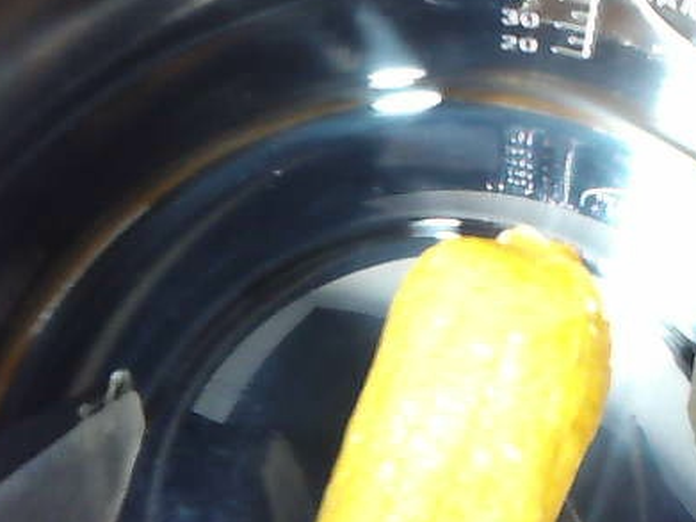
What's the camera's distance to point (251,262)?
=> The camera is 192 mm from point (251,262).
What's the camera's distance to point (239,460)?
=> The camera is 187 mm from point (239,460).
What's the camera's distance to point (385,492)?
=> The camera is 117 mm from point (385,492).
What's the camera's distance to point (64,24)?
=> The camera is 136 mm from point (64,24).
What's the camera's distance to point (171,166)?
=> The camera is 172 mm from point (171,166).
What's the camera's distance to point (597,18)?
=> The camera is 130 mm from point (597,18).
